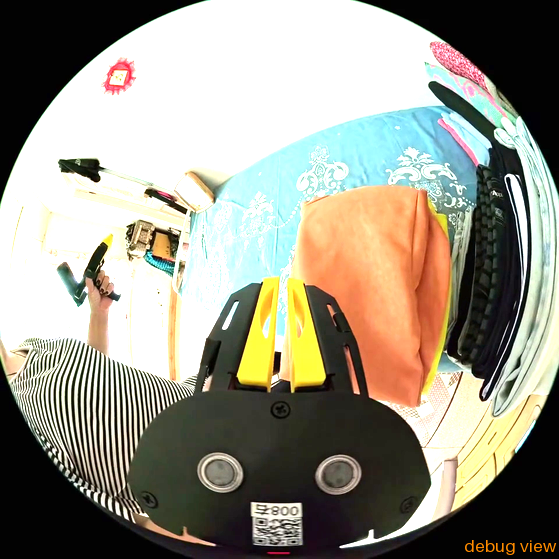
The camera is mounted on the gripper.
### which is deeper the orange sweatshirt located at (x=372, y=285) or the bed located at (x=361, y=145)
The bed is deeper.

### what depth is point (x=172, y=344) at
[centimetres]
The camera is 319.3 centimeters from point (x=172, y=344).

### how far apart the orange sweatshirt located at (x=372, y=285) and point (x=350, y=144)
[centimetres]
The distance is about 66.9 centimeters.

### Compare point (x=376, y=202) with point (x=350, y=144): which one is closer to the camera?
Point (x=376, y=202) is nearer the lens.

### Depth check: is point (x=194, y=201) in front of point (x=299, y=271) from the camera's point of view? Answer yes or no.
no

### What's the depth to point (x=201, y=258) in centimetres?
Looks like 120.8 centimeters.

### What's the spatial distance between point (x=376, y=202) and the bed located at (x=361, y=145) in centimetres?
That's roughly 51.4 centimeters.

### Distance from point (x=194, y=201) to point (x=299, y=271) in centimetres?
Best guess: 148.3 centimeters.

